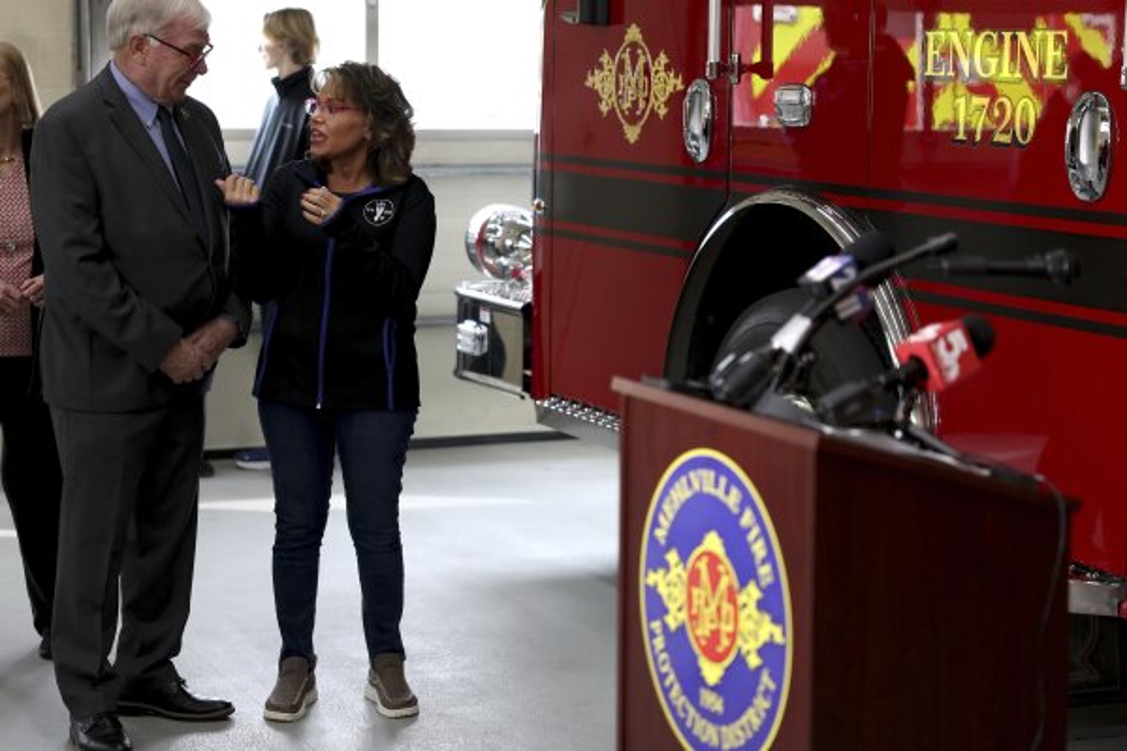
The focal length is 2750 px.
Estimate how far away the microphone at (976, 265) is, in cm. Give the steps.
Edges: (937, 265), (1078, 265)
Physical size parallel to the image plane: about 18.9 cm
Apparent size = 1078 - 937 = 141 px
Depth = focal length * physical size / apparent size = 2750 * 18.9 / 141 = 368.6 cm
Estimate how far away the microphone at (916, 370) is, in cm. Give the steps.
Edges: (827, 418), (972, 316)
Physical size parallel to the image plane: about 22.9 cm
Apparent size = sqrt((972 - 827)^2 + (418 - 316)^2) = 177 px
Depth = focal length * physical size / apparent size = 2750 * 22.9 / 177 = 355.8 cm
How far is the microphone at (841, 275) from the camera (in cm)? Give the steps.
Edges: (818, 299), (882, 235)
Physical size parallel to the image plane: about 12.0 cm
Apparent size = sqrt((882 - 818)^2 + (299 - 235)^2) = 91 px
Depth = focal length * physical size / apparent size = 2750 * 12.0 / 91 = 362.6 cm
